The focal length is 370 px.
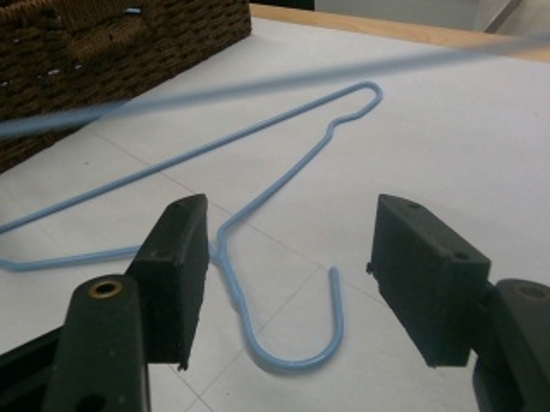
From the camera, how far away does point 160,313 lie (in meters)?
0.07

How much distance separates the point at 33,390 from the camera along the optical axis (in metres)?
0.06

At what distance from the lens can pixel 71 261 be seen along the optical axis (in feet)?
0.78

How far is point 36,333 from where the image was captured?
0.662ft

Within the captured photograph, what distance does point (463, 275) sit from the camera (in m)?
0.07

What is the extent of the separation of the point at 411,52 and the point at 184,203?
371mm

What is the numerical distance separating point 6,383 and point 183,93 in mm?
362

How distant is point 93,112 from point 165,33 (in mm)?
113

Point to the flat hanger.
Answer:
[265,196]

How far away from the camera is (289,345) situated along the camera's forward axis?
0.18 metres

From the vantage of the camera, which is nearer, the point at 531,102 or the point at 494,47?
the point at 531,102

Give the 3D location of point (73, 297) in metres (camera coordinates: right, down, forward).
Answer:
(-0.036, 0.016, 0.064)

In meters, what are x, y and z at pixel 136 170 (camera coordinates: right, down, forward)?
(-0.113, -0.029, 0.300)

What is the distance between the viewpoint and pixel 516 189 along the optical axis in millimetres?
240

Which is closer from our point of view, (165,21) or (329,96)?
(329,96)

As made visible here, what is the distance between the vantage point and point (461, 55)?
0.37 meters

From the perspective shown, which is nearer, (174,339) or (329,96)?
(174,339)

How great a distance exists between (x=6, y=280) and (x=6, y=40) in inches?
7.45
